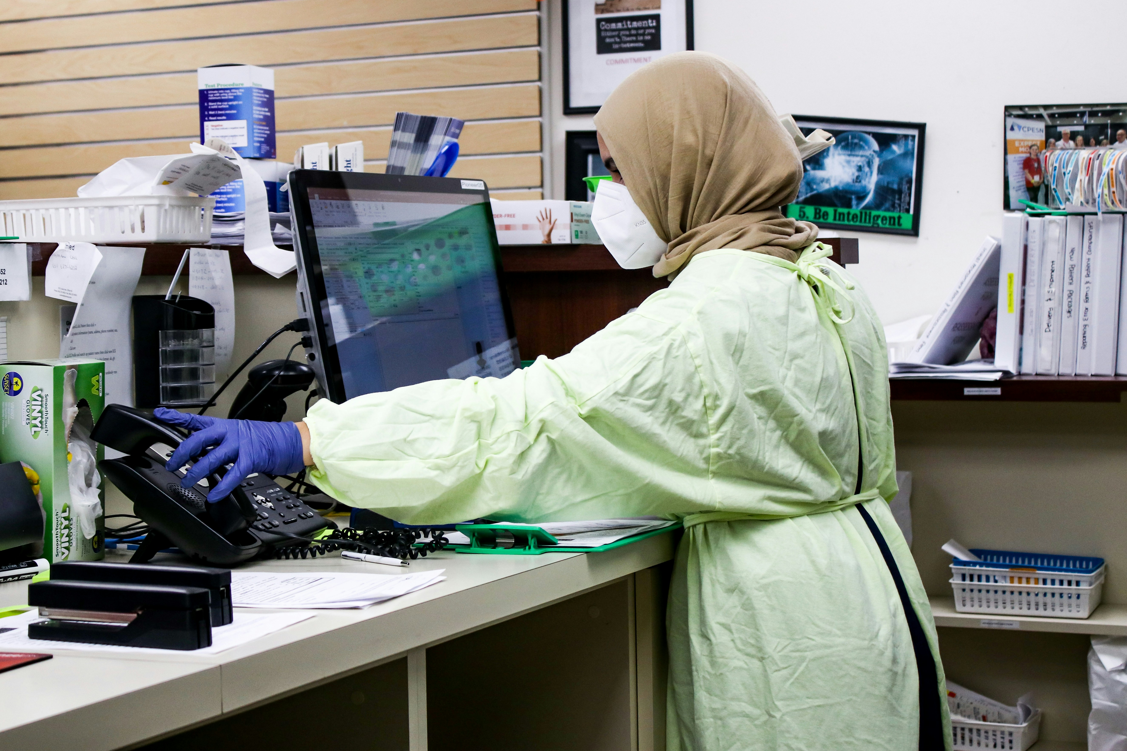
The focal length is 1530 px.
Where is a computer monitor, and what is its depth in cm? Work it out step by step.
Position in the image: (399, 280)
Opposite edges: (311, 170), (478, 375)
Size in pixels = √((478 - 311)² + (375 - 170)²) = 264 px
Physical size ≈ 35.7 cm
Distance from the camera = focal length × physical size / size in pixels = 1530 × 35.7 / 264 = 206.9 cm
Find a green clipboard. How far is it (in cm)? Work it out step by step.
Position in the image: (534, 539)
Opposite edges: (453, 548), (679, 528)
Size in pixels = √((679 - 453)² + (548 - 528)²) = 227 px
Physical size ≈ 25.8 cm
Distance from the camera = focal length × physical size / size in pixels = 1530 × 25.8 / 227 = 173.9 cm
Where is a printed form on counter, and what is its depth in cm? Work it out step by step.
Position in the image: (323, 589)
Opposite edges: (231, 591), (443, 578)
Size in pixels = √((443 - 231)² + (591 - 578)²) = 212 px
Physical size ≈ 21.5 cm
Distance from the camera = focal length × physical size / size in pixels = 1530 × 21.5 / 212 = 155.2 cm
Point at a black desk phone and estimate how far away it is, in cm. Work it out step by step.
Position in the image: (191, 506)
Opposite edges: (91, 436), (303, 544)
Size in pixels = √((303 - 91)² + (544 - 436)²) = 238 px
Physical size ≈ 26.1 cm
Distance from the camera = focal length × physical size / size in pixels = 1530 × 26.1 / 238 = 167.8 cm
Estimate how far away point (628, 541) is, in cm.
176.9
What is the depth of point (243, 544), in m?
1.686
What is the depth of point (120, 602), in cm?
138.2
